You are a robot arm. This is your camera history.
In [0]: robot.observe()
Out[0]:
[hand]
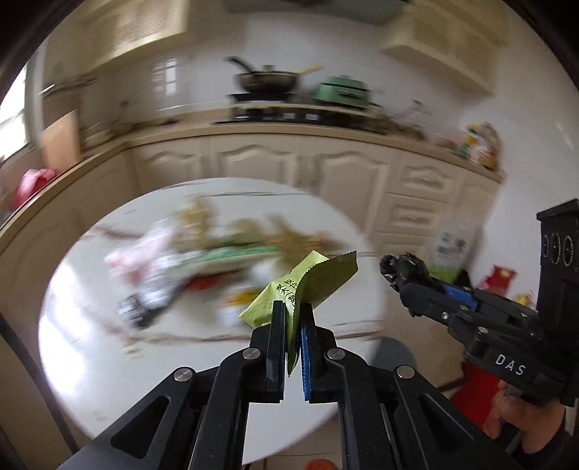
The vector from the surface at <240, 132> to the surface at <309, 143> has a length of 28.1 centimetres.
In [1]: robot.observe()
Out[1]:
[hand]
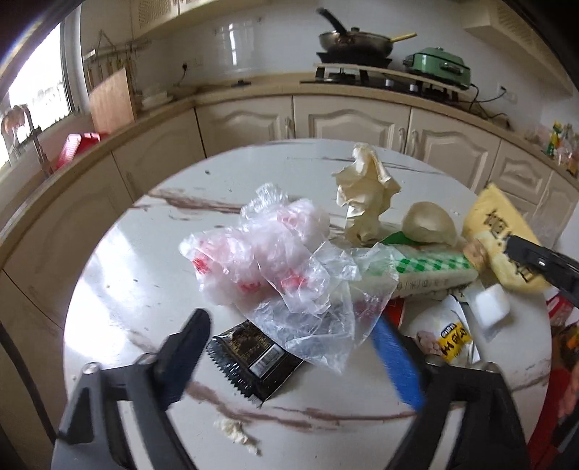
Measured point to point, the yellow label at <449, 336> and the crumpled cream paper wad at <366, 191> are 12.6 centimetres apart.
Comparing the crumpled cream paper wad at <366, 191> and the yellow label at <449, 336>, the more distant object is the crumpled cream paper wad.
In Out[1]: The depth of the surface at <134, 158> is 49.5 centimetres.
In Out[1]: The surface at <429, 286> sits 14.1 centimetres from the camera.
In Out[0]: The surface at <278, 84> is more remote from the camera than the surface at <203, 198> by 28.6 centimetres.
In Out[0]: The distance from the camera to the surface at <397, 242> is 119.6 centimetres.
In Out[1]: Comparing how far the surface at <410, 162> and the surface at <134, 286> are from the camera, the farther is the surface at <410, 162>.
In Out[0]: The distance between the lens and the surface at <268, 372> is 7.4 centimetres.
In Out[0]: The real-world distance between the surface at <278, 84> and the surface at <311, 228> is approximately 78.4 centimetres.
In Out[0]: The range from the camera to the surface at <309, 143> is 82.1 centimetres.
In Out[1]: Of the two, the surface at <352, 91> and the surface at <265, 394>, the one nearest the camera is the surface at <265, 394>.
